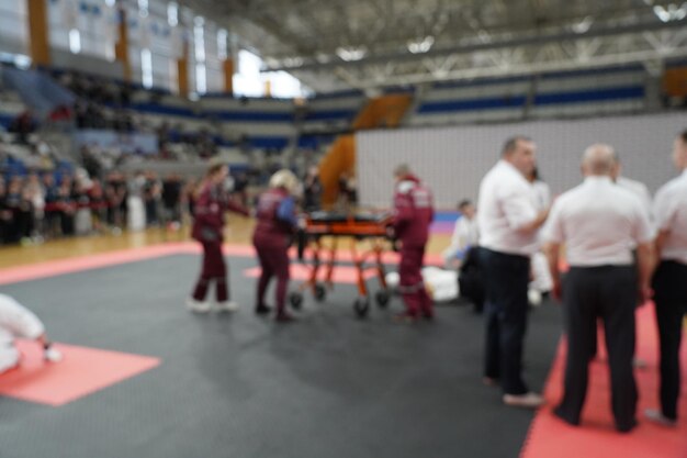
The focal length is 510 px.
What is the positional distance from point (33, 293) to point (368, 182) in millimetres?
12280

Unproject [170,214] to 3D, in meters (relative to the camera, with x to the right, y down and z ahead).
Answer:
(-4.70, -0.39, 13.96)

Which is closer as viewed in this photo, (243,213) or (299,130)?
(243,213)

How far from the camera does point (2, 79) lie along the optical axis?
1714cm

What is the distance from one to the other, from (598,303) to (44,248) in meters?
10.3

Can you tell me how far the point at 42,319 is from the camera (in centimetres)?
518

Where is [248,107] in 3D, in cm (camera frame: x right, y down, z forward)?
(-526, -675, 2845)

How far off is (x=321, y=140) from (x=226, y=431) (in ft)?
81.4

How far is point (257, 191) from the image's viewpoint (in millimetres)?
21453

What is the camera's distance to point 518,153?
302 cm

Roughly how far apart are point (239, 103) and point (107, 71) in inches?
300

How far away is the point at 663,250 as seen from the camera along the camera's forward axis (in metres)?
2.68

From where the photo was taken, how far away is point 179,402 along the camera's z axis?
3.19 m

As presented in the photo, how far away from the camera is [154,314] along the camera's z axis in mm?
5312

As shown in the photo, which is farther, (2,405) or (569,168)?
(569,168)

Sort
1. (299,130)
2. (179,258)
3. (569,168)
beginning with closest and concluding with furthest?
(179,258) → (569,168) → (299,130)

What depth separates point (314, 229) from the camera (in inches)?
211

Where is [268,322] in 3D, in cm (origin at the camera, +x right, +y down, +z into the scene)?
(-72, 90, 494)

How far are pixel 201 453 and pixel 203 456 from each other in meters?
0.04

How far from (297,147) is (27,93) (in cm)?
1297

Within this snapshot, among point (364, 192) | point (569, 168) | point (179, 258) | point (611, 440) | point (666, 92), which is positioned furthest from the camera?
point (666, 92)

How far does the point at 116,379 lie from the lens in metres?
3.59

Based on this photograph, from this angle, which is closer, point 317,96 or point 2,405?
point 2,405
